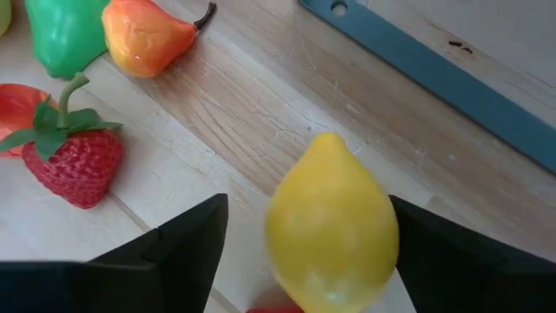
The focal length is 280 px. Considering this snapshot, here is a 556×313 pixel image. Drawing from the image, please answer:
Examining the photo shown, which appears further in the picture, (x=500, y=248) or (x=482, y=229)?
(x=482, y=229)

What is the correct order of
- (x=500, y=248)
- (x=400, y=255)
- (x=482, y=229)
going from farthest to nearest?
(x=482, y=229) → (x=400, y=255) → (x=500, y=248)

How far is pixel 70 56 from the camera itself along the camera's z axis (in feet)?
0.423

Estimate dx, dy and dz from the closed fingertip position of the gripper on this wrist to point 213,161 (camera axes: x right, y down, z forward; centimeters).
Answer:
(-3.9, -1.7, 1.5)

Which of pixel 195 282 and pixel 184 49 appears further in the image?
pixel 184 49

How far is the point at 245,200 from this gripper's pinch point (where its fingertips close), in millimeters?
27

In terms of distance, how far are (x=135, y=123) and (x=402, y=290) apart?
0.136 metres

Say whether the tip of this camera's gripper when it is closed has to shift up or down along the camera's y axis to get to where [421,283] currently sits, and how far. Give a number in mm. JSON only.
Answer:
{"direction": "down", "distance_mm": 17}

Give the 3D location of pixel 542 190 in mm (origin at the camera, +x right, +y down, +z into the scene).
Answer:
(105, 13, 111)

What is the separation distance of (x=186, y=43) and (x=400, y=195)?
4.40 inches

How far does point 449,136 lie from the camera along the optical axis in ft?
0.382

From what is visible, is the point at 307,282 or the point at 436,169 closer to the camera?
the point at 307,282

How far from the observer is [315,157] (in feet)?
0.310

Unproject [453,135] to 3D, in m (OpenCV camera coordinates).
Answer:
(0.073, -0.009, 0.116)

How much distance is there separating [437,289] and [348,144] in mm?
63

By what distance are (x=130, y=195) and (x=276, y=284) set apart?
7.5 centimetres

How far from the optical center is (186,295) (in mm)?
69

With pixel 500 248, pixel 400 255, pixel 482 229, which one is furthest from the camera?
pixel 482 229

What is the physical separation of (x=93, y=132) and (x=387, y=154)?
0.119 metres

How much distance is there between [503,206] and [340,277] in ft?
0.266

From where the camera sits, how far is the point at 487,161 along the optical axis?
114mm

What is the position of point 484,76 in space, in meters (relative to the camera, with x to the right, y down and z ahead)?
(0.087, -0.034, 0.118)

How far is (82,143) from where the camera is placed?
105mm

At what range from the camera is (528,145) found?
0.113 meters

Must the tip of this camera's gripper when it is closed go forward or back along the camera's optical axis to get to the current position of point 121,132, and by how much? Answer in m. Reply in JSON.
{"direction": "forward", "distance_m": 0.020}

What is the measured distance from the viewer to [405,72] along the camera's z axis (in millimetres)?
121

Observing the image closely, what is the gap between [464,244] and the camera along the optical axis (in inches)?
2.53
